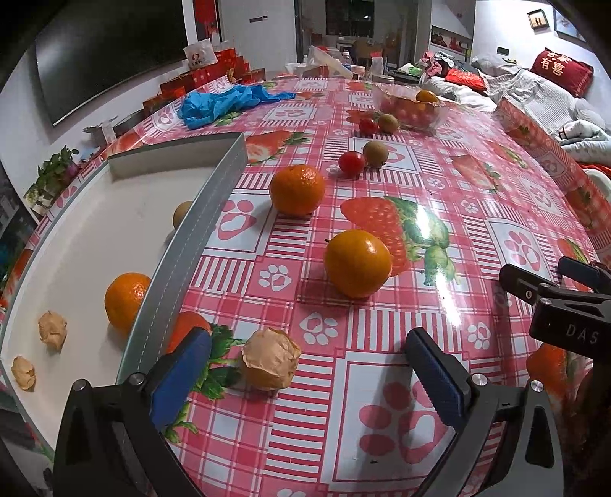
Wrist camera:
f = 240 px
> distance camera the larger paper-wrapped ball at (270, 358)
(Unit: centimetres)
8.9 centimeters
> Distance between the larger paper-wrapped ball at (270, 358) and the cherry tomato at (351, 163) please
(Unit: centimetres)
16.4 centimeters
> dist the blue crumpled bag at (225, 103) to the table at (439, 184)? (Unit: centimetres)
34.2 centimeters
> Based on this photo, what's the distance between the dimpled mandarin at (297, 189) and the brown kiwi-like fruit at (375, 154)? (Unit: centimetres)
9.9 centimeters
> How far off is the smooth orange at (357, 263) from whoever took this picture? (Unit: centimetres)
10.9 centimeters
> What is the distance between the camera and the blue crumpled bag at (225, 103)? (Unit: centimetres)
31.0 centimeters
